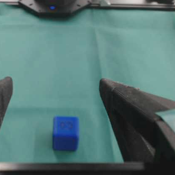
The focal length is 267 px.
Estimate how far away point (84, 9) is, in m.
0.725
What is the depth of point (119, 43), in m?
0.629
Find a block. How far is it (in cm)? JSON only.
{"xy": [66, 133], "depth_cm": 40.0}
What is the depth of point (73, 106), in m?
0.489
